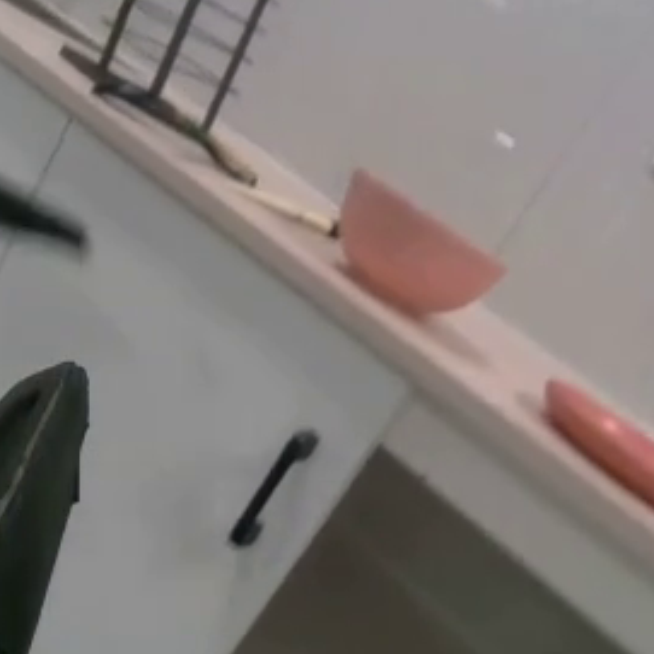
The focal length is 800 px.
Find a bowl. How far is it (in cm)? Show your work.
Position in the image: (413, 264)
Endpoints: (341, 213), (471, 301)
Span in the image = sqrt((471 - 341)^2 + (301 - 213)^2) = 157 px
Real span: about 12.1 cm
Distance = focal length * real span / span in the image = 800 * 12.1 / 157 = 61.7 cm
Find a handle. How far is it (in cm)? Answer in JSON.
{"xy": [300, 447], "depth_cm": 57.2}
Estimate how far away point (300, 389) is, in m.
0.583
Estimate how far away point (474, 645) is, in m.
1.066
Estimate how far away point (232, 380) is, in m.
0.611
